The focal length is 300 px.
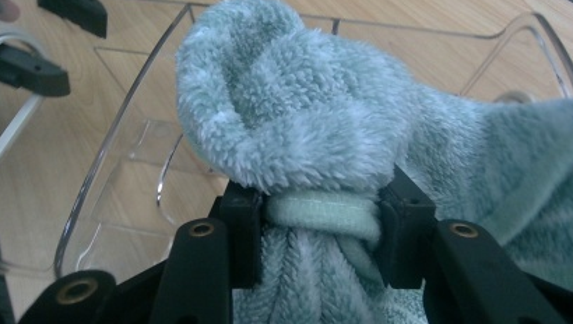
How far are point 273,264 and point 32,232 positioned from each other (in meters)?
0.243

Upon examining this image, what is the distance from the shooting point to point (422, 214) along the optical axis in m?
0.073

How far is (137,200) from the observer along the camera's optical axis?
0.242 meters

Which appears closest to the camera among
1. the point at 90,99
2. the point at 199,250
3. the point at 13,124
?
the point at 199,250

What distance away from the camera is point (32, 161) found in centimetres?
25.9

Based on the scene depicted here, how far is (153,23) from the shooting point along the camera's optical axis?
1.107 feet

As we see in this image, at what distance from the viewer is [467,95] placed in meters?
0.285

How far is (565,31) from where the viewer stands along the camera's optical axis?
1.059ft

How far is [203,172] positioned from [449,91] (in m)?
0.239

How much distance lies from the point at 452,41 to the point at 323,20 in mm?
138

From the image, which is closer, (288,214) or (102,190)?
(288,214)

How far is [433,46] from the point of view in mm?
315

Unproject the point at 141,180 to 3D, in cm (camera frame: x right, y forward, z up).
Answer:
(-11.9, 24.9, -1.6)

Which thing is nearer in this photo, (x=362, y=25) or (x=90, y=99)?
(x=90, y=99)

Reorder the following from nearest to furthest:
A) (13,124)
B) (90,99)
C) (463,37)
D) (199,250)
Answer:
(199,250)
(13,124)
(90,99)
(463,37)

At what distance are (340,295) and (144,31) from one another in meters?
0.352

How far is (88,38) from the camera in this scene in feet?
1.073

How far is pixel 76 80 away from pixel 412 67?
1.105ft

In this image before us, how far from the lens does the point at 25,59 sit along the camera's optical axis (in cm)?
15.0

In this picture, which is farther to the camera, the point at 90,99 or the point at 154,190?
the point at 90,99

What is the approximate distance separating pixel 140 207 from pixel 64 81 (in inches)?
4.36

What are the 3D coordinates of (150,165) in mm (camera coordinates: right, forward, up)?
(-115, 256, -3)

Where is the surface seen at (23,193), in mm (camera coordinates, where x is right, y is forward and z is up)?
(-215, 246, -26)
